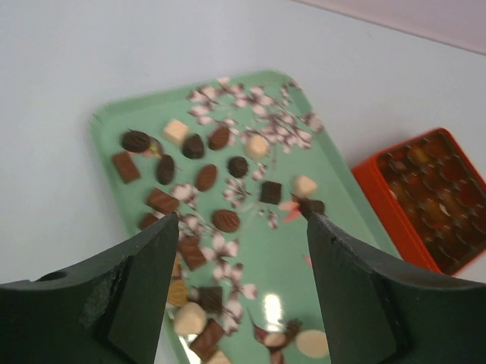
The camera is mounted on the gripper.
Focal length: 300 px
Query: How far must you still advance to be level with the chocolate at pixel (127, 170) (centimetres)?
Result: That'd be 14.4 cm.
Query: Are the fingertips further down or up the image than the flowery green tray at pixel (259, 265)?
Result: In the image, the fingertips appear further up.
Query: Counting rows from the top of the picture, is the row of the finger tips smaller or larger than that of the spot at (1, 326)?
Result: The row number is smaller for the finger tips.
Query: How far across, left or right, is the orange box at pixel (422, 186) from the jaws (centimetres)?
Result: About 25.9 cm right, I think.
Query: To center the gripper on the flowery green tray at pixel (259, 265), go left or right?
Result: I'm going with right.
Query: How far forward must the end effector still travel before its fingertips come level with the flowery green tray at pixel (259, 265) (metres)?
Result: The flowery green tray at pixel (259, 265): 0.068 m.
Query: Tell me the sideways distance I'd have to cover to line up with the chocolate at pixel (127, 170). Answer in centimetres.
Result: I'd say 13.2 cm left.
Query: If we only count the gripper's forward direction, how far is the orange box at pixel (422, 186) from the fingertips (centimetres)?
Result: About 18.7 cm.
